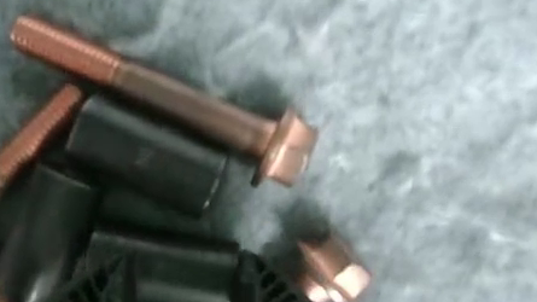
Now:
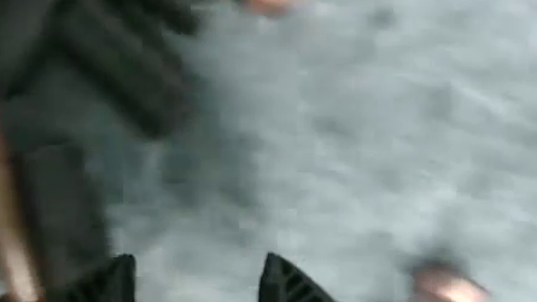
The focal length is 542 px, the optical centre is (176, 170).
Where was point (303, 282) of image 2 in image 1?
on the gripper
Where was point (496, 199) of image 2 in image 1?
out of view
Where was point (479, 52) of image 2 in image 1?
[520, 181]
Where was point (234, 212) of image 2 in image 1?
out of view
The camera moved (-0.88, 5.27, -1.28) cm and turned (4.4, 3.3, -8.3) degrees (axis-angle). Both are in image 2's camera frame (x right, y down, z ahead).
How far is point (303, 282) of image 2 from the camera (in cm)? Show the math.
Same point in image 1: it moves with the camera, so can't triangulate
Depth by eye ≈ 11.3 cm
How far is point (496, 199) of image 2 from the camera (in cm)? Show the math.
Same point in image 1: out of view, so can't triangulate
Depth by eye ≈ 14.1 cm
